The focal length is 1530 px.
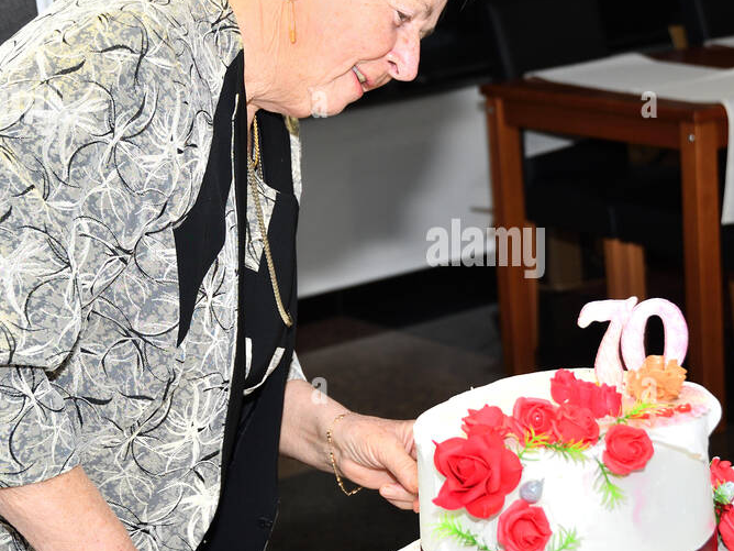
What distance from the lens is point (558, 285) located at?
5366mm

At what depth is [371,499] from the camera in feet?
12.1

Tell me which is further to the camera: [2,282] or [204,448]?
[204,448]

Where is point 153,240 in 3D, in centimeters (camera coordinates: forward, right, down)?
(131, -18, -3)

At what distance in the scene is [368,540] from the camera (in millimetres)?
3421

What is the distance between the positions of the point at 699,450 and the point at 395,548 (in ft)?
7.70

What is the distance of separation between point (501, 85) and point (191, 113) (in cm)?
307

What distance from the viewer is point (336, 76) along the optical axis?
143 cm

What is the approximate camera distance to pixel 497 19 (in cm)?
461

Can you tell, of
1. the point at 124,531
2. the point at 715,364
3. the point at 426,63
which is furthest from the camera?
the point at 426,63

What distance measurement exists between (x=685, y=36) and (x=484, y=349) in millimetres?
1190

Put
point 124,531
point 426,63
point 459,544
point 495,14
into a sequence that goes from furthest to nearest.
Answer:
point 426,63
point 495,14
point 124,531
point 459,544

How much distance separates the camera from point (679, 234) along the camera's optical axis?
158 inches

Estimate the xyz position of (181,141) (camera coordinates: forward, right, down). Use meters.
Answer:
(1.31, -0.16, -0.11)

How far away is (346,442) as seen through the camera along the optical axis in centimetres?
158

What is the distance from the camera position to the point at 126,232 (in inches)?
50.3

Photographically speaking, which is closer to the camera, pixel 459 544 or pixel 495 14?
pixel 459 544

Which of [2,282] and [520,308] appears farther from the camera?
[520,308]

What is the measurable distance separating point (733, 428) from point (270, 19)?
108 inches

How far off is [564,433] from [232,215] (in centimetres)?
51

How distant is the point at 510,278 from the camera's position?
4.46 m

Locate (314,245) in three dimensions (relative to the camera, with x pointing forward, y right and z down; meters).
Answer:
(5.31, -0.18, -0.10)

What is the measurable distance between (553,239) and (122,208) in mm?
4121
